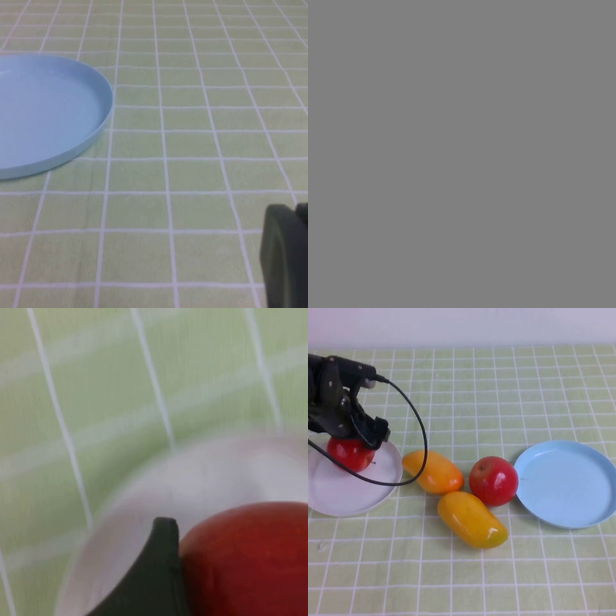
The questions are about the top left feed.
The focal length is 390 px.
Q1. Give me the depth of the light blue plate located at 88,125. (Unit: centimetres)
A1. 38.9 centimetres.

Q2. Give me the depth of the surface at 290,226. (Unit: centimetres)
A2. 10.0 centimetres.

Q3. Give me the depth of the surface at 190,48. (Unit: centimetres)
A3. 52.7 centimetres.

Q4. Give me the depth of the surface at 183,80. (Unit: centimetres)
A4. 46.5 centimetres.

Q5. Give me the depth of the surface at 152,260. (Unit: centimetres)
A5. 27.5 centimetres.

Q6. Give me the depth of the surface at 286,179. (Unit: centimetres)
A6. 34.1 centimetres.

